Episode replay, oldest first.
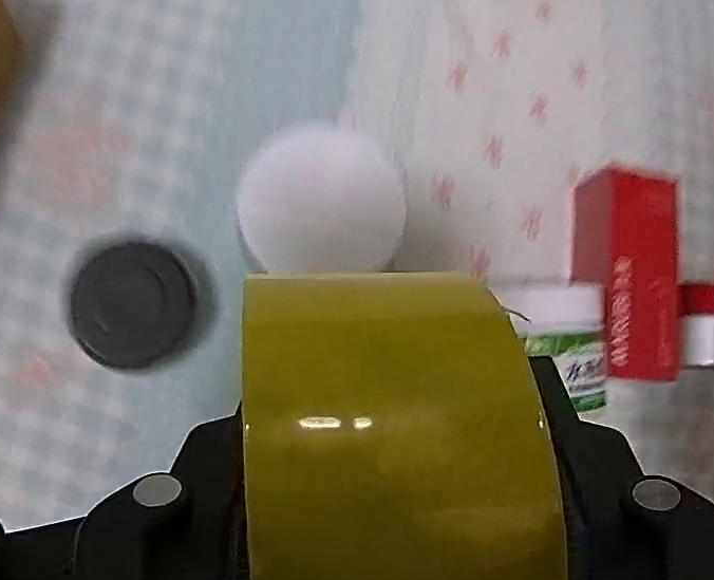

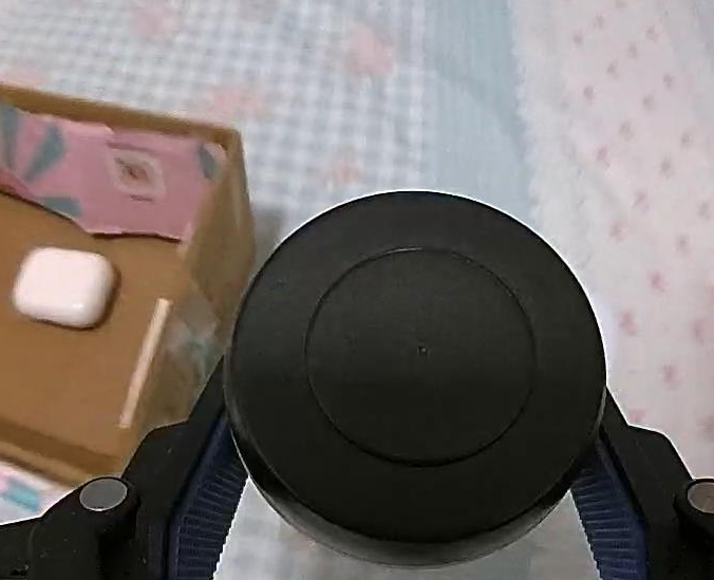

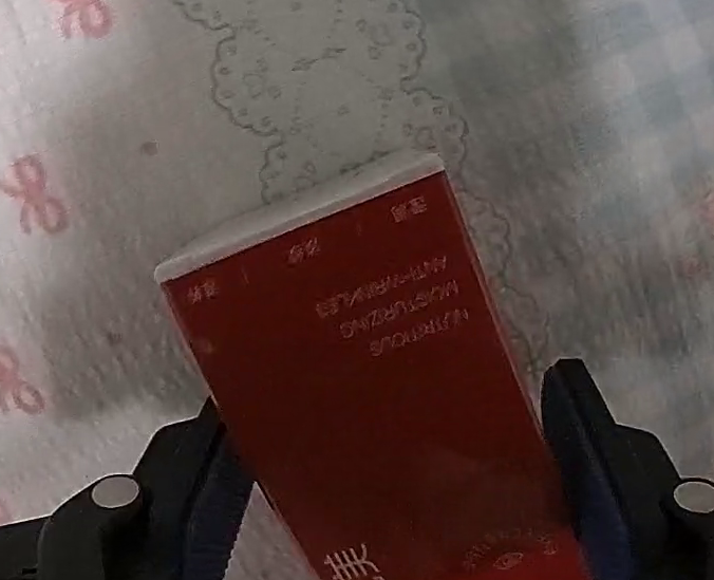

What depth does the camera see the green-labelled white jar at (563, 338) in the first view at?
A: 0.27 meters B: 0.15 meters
A
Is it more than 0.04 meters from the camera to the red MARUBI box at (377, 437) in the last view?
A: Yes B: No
A
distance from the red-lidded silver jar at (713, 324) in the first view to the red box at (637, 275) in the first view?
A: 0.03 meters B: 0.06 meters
B
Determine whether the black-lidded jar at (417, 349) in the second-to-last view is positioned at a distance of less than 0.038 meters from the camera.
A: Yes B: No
B
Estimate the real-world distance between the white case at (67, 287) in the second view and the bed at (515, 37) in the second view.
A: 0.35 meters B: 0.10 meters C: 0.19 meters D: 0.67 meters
A
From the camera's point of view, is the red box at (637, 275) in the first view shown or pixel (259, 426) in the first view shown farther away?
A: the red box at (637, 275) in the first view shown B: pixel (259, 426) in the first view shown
A
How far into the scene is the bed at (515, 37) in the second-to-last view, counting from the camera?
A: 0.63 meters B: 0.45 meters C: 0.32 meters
B
